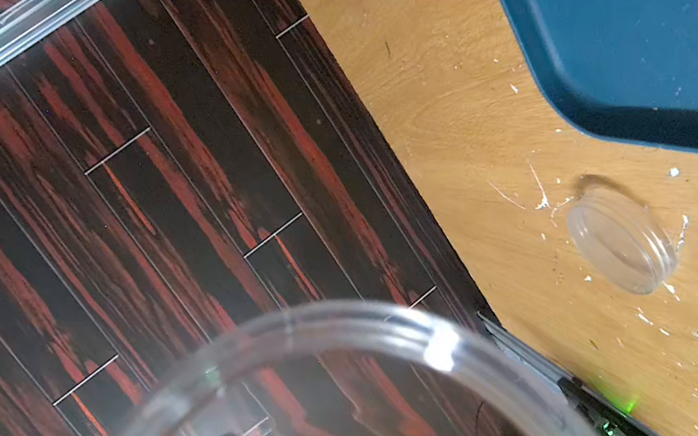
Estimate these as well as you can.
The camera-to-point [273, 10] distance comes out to 69.1 cm.
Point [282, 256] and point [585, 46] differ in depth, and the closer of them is point [585, 46].
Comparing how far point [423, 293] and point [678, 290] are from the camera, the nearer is point [678, 290].
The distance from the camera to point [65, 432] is 70.5 cm.
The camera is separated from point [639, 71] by 20.7 cm.
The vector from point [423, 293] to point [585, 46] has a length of 59.3 cm.
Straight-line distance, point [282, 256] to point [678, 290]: 54.1 cm.
